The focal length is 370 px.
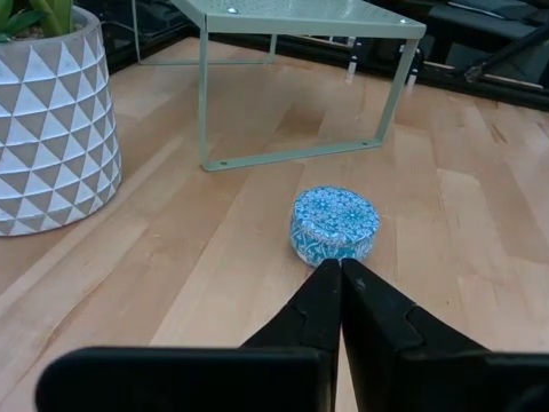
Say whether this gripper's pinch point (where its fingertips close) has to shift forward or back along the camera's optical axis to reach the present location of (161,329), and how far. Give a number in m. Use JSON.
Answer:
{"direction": "forward", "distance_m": 0.109}

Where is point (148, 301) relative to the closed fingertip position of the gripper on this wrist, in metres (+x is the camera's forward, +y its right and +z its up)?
(0.124, -0.095, -0.038)

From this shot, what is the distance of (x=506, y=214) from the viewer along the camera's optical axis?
0.347m

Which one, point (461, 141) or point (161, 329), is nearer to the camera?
point (161, 329)

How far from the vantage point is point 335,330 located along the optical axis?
0.210 ft

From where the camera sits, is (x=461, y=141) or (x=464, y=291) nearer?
(x=464, y=291)

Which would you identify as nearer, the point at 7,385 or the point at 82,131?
the point at 7,385

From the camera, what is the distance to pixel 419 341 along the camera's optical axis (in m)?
0.058

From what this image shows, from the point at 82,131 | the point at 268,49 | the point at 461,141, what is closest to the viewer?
the point at 82,131

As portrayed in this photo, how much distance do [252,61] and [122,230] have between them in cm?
44.8

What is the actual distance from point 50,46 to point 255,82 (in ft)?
1.194

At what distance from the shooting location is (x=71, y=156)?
25.0 cm

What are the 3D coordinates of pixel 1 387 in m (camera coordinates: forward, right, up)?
(0.185, -0.130, -0.087)

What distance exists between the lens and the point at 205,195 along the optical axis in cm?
32.3

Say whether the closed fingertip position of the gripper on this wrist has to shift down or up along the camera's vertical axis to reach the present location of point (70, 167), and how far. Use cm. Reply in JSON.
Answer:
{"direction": "up", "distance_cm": 4.5}

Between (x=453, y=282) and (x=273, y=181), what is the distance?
17.7 cm

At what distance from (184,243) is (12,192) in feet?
0.357

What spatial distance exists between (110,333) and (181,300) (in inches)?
1.67

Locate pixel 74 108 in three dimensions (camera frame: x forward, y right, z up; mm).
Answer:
(238, -123, 60)

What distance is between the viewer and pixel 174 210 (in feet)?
0.994

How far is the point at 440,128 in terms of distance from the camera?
0.497 m

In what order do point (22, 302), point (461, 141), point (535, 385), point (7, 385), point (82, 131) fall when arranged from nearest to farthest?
point (535, 385) < point (7, 385) < point (22, 302) < point (82, 131) < point (461, 141)

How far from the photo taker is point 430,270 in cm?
27.6

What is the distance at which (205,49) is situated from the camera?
0.285m

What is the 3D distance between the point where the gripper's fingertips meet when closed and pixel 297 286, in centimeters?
14.7

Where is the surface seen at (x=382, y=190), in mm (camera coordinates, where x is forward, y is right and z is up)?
(357, 107, 15)

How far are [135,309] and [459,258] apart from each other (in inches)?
9.55
